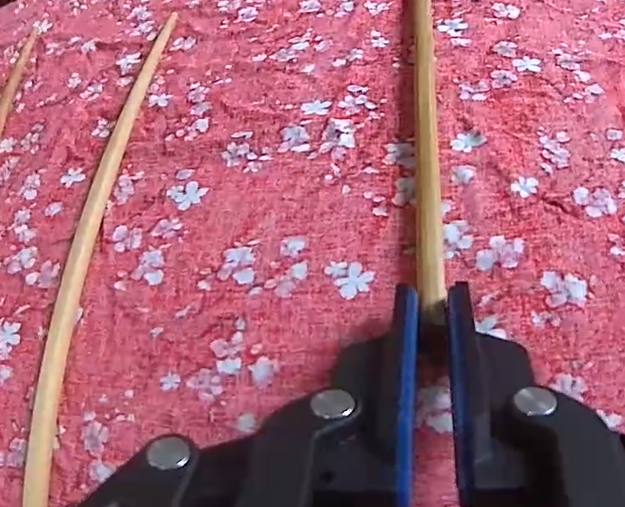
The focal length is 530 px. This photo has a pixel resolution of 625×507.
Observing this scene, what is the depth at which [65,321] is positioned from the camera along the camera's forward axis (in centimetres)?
14.8

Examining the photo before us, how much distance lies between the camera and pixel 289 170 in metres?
0.166

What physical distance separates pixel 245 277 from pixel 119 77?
12.4cm

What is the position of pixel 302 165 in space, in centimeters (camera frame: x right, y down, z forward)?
(-0.3, -2.8, 16.7)

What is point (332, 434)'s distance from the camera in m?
0.080

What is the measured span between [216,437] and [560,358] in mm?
86

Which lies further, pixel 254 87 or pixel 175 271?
pixel 254 87

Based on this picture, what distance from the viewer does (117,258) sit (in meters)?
0.161

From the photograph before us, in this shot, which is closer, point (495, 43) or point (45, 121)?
point (495, 43)

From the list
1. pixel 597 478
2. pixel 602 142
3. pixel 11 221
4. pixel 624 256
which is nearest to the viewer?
pixel 597 478

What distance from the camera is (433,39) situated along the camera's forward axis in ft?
0.623

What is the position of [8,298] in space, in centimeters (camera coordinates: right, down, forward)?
(-10.6, 1.9, 16.2)

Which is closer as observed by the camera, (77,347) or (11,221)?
(77,347)

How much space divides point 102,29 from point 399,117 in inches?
6.70

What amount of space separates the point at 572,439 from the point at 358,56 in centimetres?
16.2

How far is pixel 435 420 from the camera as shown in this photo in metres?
0.118

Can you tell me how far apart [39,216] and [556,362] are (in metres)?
0.174

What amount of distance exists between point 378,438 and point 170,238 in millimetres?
102

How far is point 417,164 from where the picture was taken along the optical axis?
0.157 meters

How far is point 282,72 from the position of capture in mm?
194

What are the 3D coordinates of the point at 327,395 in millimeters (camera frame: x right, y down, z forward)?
(2, 24, 87)

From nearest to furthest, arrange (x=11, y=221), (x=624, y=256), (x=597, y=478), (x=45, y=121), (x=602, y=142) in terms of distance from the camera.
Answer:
(x=597, y=478) → (x=624, y=256) → (x=602, y=142) → (x=11, y=221) → (x=45, y=121)

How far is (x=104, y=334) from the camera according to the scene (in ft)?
0.484
